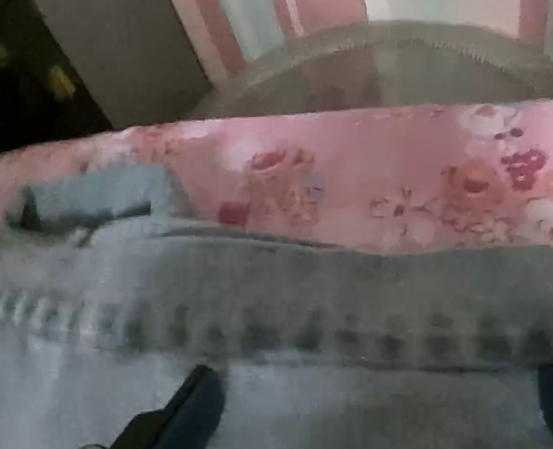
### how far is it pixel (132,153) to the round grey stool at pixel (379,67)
48.4cm

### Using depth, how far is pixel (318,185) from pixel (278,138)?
4.5cm

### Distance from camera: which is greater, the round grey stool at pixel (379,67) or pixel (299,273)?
the round grey stool at pixel (379,67)

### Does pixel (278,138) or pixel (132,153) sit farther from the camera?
pixel (132,153)

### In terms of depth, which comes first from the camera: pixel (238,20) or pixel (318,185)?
pixel (318,185)

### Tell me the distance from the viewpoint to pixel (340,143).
21.6cm

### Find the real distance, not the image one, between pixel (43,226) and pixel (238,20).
61.8cm

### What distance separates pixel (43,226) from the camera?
22.8cm

